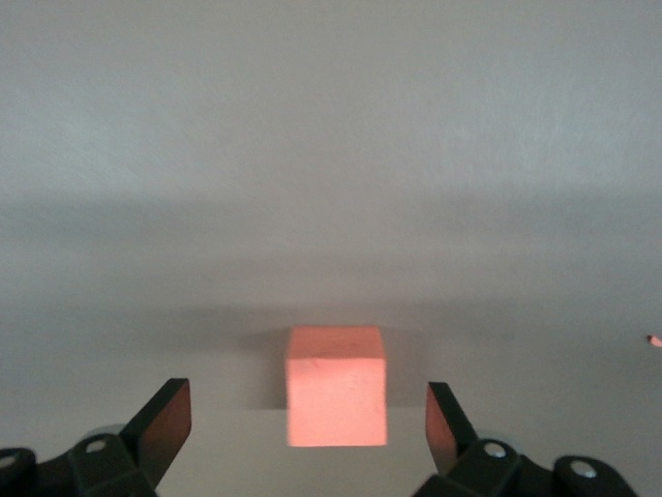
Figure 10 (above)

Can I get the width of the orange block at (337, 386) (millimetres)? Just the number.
60
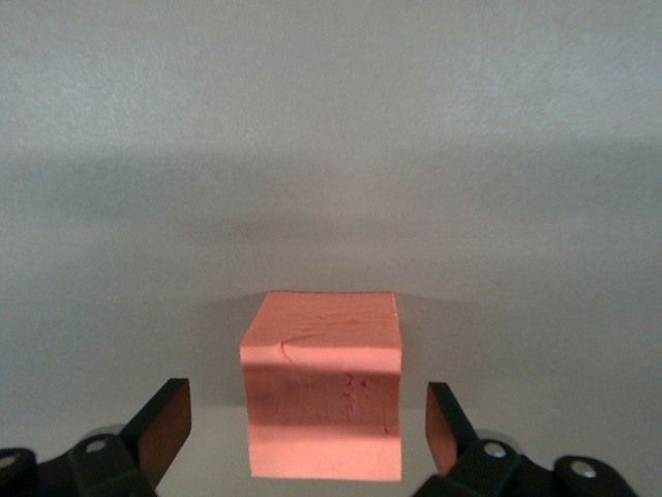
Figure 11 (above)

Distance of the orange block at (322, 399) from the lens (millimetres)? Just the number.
148
